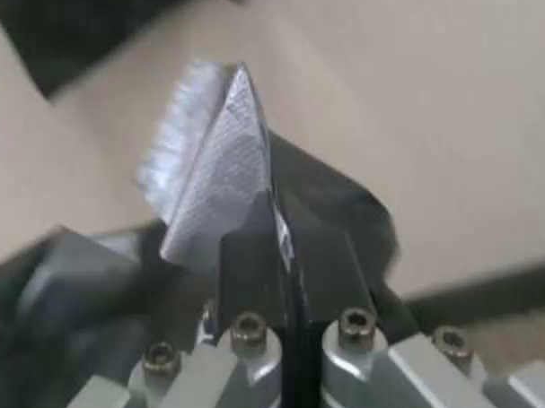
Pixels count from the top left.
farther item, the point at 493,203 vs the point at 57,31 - the point at 493,203
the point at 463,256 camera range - 56.1 centimeters
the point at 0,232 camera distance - 54.5 centimeters
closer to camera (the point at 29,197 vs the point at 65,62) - the point at 65,62
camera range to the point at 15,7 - 35.2 centimeters
